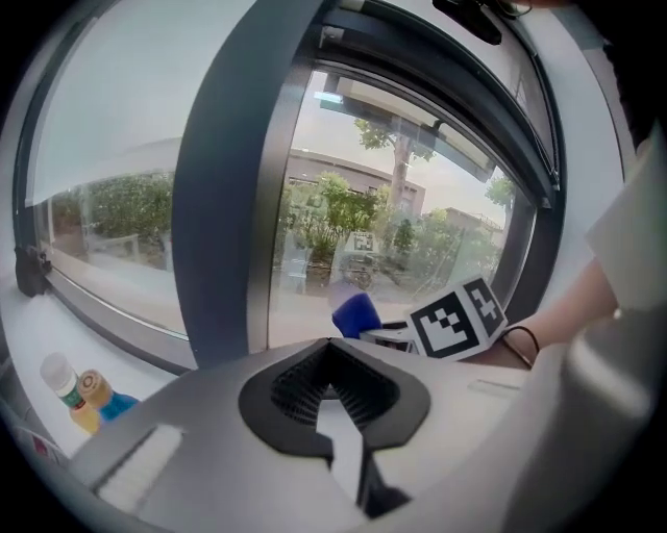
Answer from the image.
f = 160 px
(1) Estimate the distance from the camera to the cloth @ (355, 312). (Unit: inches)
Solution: 10.0 inches
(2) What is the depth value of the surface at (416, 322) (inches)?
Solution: 5.6 inches
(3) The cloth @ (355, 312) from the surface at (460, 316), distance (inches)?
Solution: 6.4 inches
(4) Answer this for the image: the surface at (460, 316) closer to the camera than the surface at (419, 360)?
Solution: No
